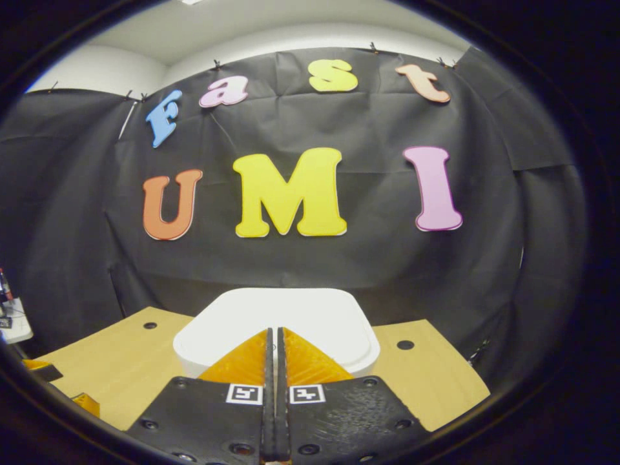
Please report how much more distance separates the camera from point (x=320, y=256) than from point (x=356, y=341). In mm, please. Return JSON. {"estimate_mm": 458}
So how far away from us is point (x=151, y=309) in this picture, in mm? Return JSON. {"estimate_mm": 643}
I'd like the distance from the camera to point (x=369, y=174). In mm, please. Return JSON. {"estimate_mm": 599}
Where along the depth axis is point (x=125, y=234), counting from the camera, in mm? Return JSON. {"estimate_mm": 663}
